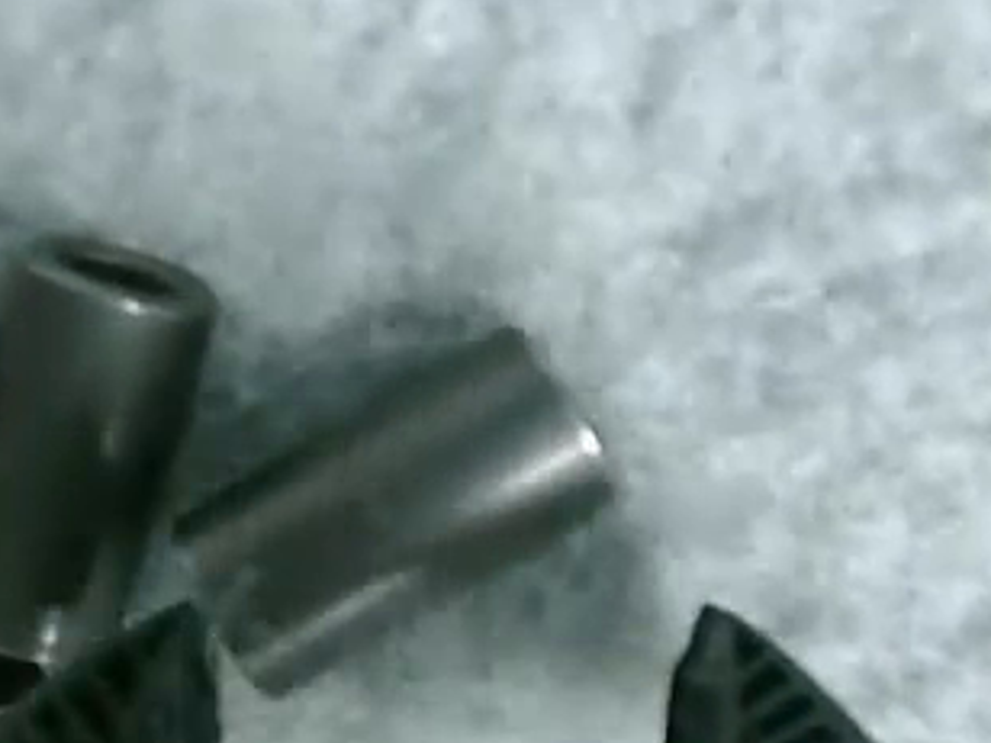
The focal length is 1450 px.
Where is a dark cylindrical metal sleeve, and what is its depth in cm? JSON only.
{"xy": [468, 467], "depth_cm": 11.9}
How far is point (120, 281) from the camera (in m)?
0.12
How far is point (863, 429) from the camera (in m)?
0.12
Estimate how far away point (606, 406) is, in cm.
12.7
